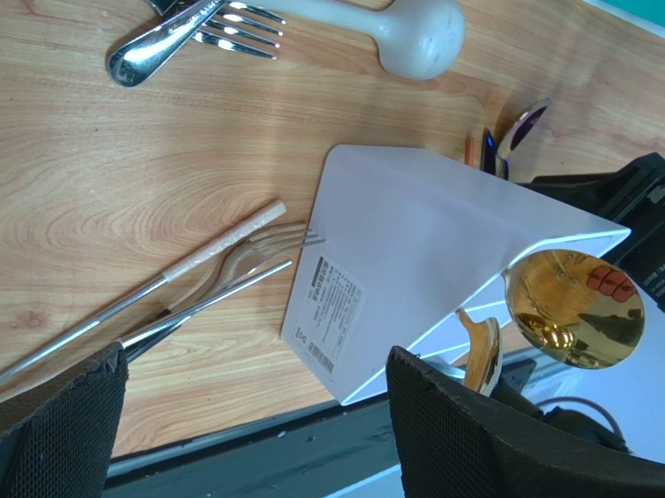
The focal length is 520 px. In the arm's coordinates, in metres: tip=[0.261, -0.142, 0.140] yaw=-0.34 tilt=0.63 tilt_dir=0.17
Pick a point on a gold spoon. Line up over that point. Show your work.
Gold spoon: pixel (574, 307)
Spot straight below the gripper: (105, 196)
Error right in the picture ≈ 0.119 m
Error up in the picture ≈ -0.010 m
Picture right, in the arm's axes = (cos(yaw), sin(yaw)) = (cos(-0.34), sin(-0.34)) = (0.943, -0.333)
Picture up, in the arm's axes = (-sin(yaw), cos(yaw)) = (0.333, 0.943)
Move = error right · picture right + error up · picture up = 0.119 · (0.943, -0.333) + (-0.010) · (0.333, 0.943) = (0.109, -0.049) m
Target = tip + move = (0.261, -0.142) + (0.109, -0.049) = (0.370, -0.191) m
Length of the move = √(0.109² + (-0.049)²) = 0.120 m
Lined up already (within 0.02 m)? 0.120 ≥ 0.02, so no
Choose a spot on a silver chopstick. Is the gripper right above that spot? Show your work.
Silver chopstick: pixel (136, 297)
Spot straight below the gripper: (105, 196)
Error right in the picture ≈ 0.006 m
Error up in the picture ≈ -0.059 m
Picture right, in the arm's axes = (cos(yaw), sin(yaw)) = (cos(-0.34), sin(-0.34)) = (0.943, -0.333)
Picture up, in the arm's axes = (-sin(yaw), cos(yaw)) = (0.333, 0.943)
Move = error right · picture right + error up · picture up = 0.006 · (0.943, -0.333) + (-0.059) · (0.333, 0.943) = (-0.014, -0.058) m
Target = tip + move = (0.261, -0.142) + (-0.014, -0.058) = (0.247, -0.200) m
Length of the move = √((-0.014)² + (-0.058)²) = 0.060 m
Lined up (within 0.02 m)? 0.060 ≥ 0.02, so no
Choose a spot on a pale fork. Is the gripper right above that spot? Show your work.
Pale fork: pixel (255, 256)
Spot straight below the gripper: (105, 196)
Error right in the picture ≈ 0.076 m
Error up in the picture ≈ -0.049 m
Picture right, in the arm's axes = (cos(yaw), sin(yaw)) = (cos(-0.34), sin(-0.34)) = (0.943, -0.333)
Picture up, in the arm's axes = (-sin(yaw), cos(yaw)) = (0.333, 0.943)
Move = error right · picture right + error up · picture up = 0.076 · (0.943, -0.333) + (-0.049) · (0.333, 0.943) = (0.055, -0.072) m
Target = tip + move = (0.261, -0.142) + (0.055, -0.072) = (0.316, -0.214) m
Length of the move = √(0.055² + (-0.072)²) = 0.091 m
Lined up (within 0.02 m)? 0.091 ≥ 0.02, so no
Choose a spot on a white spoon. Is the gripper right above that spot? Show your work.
White spoon: pixel (410, 30)
Spot straight below the gripper: (105, 196)
Error right in the picture ≈ 0.163 m
Error up in the picture ≈ 0.065 m
Picture right, in the arm's axes = (cos(yaw), sin(yaw)) = (cos(-0.34), sin(-0.34)) = (0.943, -0.333)
Picture up, in the arm's axes = (-sin(yaw), cos(yaw)) = (0.333, 0.943)
Move = error right · picture right + error up · picture up = 0.163 · (0.943, -0.333) + 0.065 · (0.333, 0.943) = (0.175, 0.007) m
Target = tip + move = (0.261, -0.142) + (0.175, 0.007) = (0.436, -0.135) m
Length of the move = √(0.175² + 0.007²) = 0.175 m
Lined up (within 0.02 m)? 0.175 ≥ 0.02, so no
